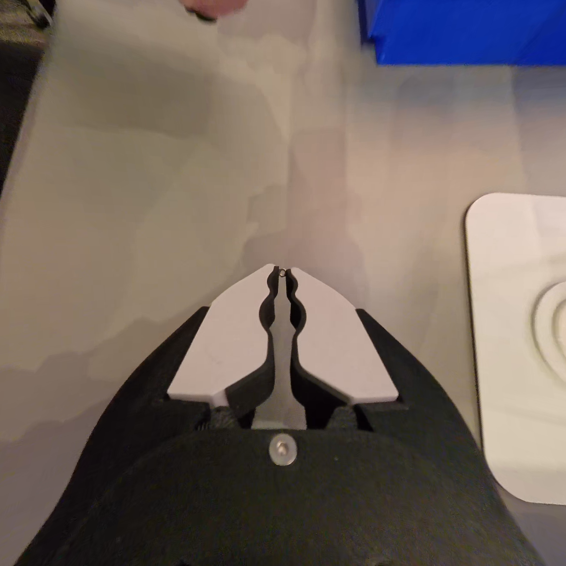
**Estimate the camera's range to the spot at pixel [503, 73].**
22.9 centimetres, roughly.

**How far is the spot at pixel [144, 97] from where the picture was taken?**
About 22.0 centimetres from the camera.

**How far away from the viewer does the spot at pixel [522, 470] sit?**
I'd estimate 16.3 centimetres.

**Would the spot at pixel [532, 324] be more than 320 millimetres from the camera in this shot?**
no

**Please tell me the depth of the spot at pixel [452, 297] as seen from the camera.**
18.9 centimetres from the camera.

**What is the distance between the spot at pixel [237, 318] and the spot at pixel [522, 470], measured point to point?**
Roughly 22.8 centimetres in a straight line.

